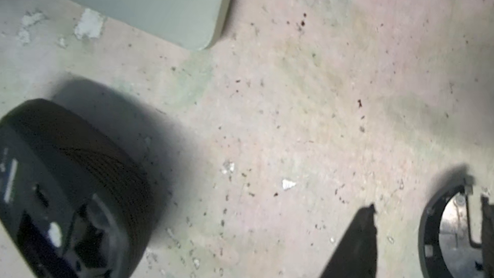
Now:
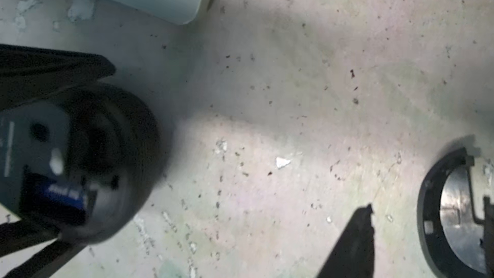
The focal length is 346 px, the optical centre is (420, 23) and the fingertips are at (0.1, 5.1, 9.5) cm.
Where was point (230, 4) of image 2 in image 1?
[242, 31]
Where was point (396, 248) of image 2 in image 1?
[396, 268]
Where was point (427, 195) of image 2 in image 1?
[428, 220]
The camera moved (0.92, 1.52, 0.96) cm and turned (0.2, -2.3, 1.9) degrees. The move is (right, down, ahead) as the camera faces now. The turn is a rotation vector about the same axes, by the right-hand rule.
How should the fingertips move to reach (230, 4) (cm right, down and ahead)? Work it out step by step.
Same point in image 1: (242, 31)
Lens distortion: small
Corrected for the turn = (242, 31) rotated by (-0.2, 2.3, -1.9) degrees = (260, 38)
Parallax in y = 38 - 4 = 34 px
Pixels from centre = 38 - 23 = 15 px
Depth = (focal length * move down - pixels from centre * move ahead) / parallax = (346 * 1.52 - 15 * 0.96) / 34 = (525.92 - 14.4) / 34 = 511.52 / 34 = 15.0 cm
Right of the camera = (x - centre x) * depth / focal length = (230 - 420) * 15.0 / 346 = -8.2 cm
Down from the camera = (y - centre y) * depth / focal length = (4 - 23) * 15.0 / 346 = -0.8 cm
Offset = (right, down, depth) - fingertips = (-8.2, -0.8, 15.0) - (0.1, 5.1, 9.5) = (-8.3, -5.9, 5.5) cm
Between the fingers? no
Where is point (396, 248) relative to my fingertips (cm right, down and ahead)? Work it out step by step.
Same point in image 1: (396, 268)
Lens distortion: small
Corrected for the turn = (396, 268) rotated by (-0.2, 2.3, -1.9) degrees = (418, 270)
Parallax in x = 418 - 396 = 22 px
Pixels from centre = 418 - 420 = -2 px
Depth = (focal length * move right - pixels from centre * move ahead) / parallax = (346 * 0.92 - (-2) * 0.96) / 22 = (318.32 - (-1.92)) / 22 = 320.24 / 22 = 14.6 cm
Right of the camera ≈ -1.0 cm
Down from the camera ≈ 8.9 cm
Offset = (right, down, depth) - fingertips = (-1.0, 8.9, 14.6) - (0.1, 5.1, 9.5) = (-1.1, 3.8, 5.1) cm
Between the fingers? no
